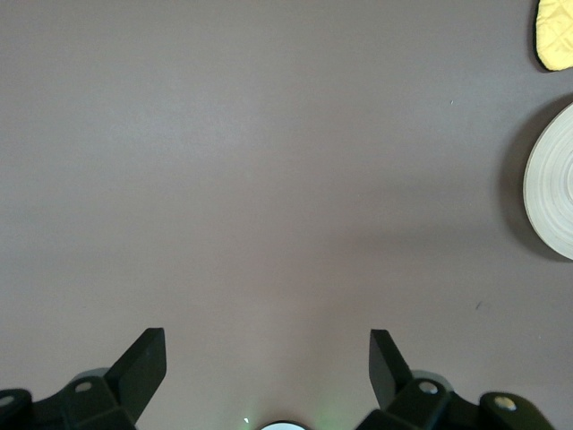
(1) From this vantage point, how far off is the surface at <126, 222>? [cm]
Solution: That's 64.6 cm.
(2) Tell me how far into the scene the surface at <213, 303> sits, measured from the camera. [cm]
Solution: Estimated at 67.2 cm.
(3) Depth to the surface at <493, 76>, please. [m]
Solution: About 0.578 m.
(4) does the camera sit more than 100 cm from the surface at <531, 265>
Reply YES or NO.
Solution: NO.
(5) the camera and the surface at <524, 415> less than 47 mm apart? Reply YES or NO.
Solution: NO.
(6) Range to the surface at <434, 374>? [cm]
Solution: Depth: 68.7 cm.
